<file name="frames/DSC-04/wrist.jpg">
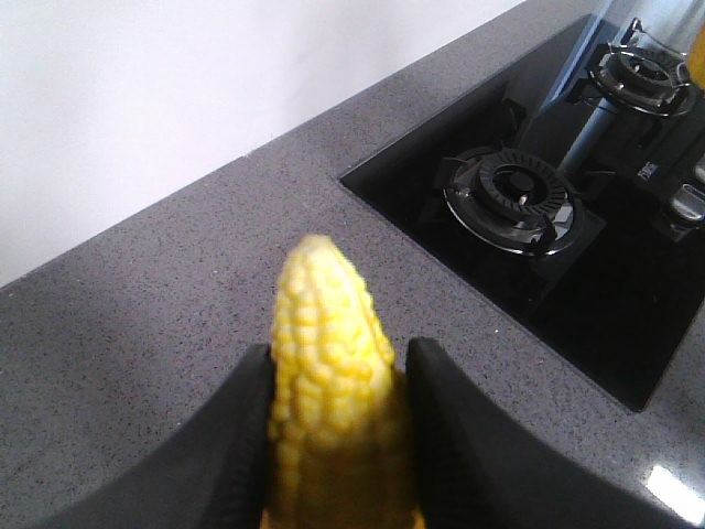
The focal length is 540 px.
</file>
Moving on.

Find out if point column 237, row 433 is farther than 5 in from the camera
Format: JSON {"estimate": false}
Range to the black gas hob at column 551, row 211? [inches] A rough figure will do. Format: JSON {"estimate_in": 26}
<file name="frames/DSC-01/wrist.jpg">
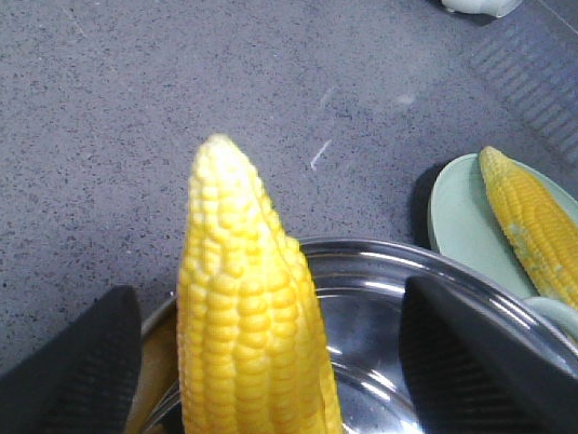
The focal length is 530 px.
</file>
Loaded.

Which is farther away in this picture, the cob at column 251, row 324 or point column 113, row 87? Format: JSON {"estimate": "point column 113, row 87"}
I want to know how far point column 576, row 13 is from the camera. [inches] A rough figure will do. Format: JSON {"estimate_in": 32}
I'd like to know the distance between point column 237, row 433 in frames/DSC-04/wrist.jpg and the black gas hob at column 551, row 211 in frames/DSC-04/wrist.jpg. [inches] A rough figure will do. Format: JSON {"estimate_in": 25}
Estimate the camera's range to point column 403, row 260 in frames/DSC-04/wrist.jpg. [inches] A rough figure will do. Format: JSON {"estimate_in": 24}
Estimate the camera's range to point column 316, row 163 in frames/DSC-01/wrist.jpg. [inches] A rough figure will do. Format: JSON {"estimate_in": 17}
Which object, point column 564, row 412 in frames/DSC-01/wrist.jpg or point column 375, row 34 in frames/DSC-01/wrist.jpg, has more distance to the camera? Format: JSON {"estimate": "point column 375, row 34 in frames/DSC-01/wrist.jpg"}
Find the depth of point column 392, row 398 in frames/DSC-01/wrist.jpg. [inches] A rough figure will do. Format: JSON {"estimate_in": 11}
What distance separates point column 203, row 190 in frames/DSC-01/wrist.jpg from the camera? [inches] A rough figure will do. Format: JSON {"estimate_in": 5}
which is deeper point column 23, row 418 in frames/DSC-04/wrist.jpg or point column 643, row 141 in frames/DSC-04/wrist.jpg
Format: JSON {"estimate": "point column 643, row 141 in frames/DSC-04/wrist.jpg"}
